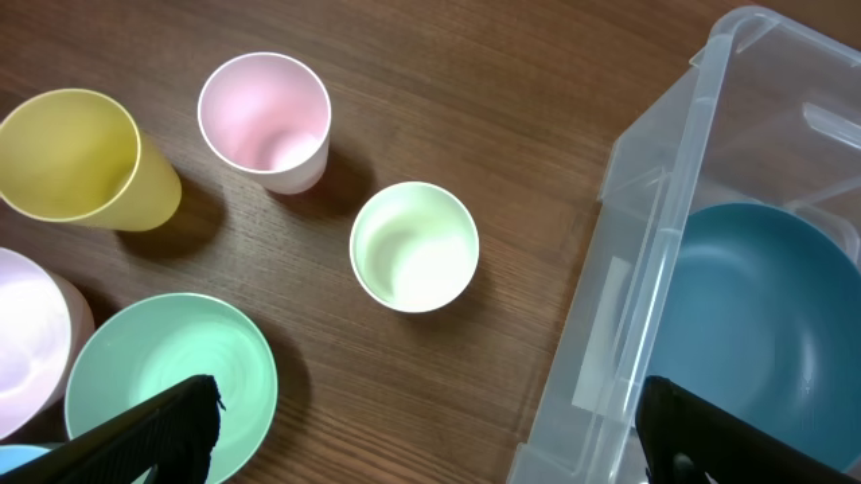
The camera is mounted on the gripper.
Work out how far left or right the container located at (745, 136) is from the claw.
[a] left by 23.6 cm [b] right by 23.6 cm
b
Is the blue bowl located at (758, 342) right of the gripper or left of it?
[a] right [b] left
a
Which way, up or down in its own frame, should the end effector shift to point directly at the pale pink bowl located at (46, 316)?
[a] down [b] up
a
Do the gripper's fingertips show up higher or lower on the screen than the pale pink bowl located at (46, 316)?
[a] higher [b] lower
b
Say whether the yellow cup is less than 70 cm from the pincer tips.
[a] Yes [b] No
a
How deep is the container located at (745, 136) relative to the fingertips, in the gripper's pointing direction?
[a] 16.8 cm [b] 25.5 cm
b
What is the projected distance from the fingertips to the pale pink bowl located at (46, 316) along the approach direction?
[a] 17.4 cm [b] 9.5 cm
a
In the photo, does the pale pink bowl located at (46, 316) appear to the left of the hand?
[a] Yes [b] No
a
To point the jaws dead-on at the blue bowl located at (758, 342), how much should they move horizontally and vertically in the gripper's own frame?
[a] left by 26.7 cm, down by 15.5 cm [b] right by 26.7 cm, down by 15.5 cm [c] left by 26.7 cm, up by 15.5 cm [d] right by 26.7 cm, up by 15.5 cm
b
